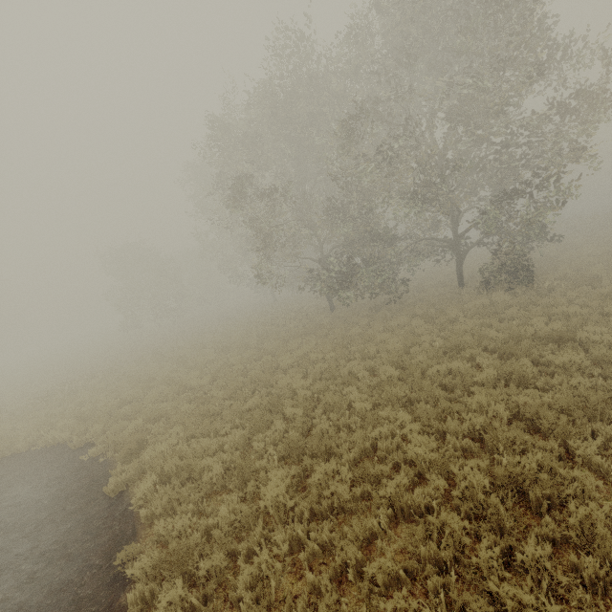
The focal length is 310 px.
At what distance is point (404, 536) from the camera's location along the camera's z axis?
15.5ft

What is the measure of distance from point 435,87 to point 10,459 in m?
25.5

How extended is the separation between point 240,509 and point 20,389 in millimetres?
26525

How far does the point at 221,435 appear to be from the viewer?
29.3ft

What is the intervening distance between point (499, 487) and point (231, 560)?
449 centimetres

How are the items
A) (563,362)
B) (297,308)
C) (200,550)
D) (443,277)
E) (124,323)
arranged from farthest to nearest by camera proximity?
(124,323), (297,308), (443,277), (563,362), (200,550)

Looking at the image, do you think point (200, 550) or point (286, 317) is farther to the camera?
point (286, 317)

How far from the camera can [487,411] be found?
6.89m

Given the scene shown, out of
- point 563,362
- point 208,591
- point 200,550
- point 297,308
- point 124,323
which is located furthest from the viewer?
point 124,323

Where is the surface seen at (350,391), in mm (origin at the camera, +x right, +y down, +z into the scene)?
(1331, 2561, 9156)

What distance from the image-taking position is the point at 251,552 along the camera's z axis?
197 inches

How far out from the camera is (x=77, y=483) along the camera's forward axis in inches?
346

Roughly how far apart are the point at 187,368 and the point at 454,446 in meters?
14.5

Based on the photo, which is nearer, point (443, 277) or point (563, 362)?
point (563, 362)

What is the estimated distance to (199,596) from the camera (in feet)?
14.4

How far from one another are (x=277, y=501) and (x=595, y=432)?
5897 millimetres

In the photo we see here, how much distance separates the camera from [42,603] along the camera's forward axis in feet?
17.1

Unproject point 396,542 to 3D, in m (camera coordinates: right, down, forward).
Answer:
(1.38, 3.61, 4.66)

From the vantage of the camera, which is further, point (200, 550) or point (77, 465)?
point (77, 465)

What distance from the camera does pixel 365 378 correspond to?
404 inches

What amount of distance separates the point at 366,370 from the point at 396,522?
6137 millimetres

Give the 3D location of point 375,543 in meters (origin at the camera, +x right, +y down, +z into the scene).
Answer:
(1.07, 3.68, 4.73)

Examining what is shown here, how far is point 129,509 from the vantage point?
7.06 metres
